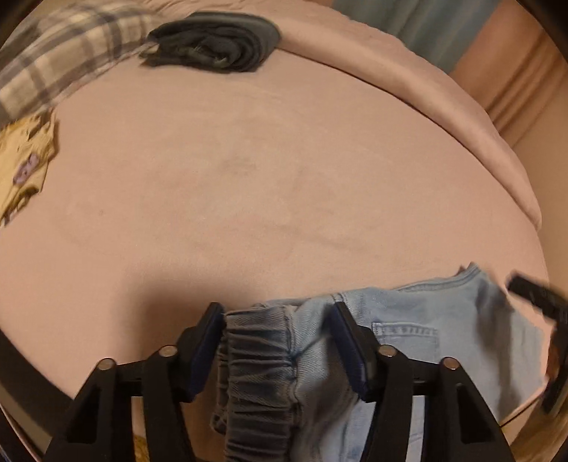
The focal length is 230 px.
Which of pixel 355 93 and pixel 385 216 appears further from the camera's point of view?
pixel 355 93

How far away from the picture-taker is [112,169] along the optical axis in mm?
165

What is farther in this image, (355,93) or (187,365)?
(355,93)

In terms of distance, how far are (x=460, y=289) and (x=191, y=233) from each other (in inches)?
10.60

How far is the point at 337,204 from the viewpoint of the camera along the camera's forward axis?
0.686 ft

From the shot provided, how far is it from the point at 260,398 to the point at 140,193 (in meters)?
0.172

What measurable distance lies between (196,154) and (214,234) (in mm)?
87

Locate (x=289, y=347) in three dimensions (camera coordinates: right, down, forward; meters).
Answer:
(0.003, 0.055, 0.099)

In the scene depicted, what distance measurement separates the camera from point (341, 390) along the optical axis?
97 mm

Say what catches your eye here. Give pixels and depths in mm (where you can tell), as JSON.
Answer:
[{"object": "plaid cloth", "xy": [58, 68]}, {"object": "dark folded garment", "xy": [213, 42]}, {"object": "yellow printed cloth", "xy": [17, 172]}, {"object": "pink bed", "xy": [262, 179], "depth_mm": 200}]

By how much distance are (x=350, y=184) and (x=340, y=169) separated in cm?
2.2

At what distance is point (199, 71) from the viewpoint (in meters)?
0.288

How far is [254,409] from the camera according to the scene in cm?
8.3

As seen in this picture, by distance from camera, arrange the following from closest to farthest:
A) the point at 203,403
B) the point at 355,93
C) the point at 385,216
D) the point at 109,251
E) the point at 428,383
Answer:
the point at 428,383 < the point at 203,403 < the point at 109,251 < the point at 385,216 < the point at 355,93

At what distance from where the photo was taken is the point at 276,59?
37.9 cm

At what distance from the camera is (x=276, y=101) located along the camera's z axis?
0.279 meters

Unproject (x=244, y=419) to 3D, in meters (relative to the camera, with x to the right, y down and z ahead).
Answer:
(-0.019, 0.089, 0.081)

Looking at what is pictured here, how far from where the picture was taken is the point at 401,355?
0.067 metres
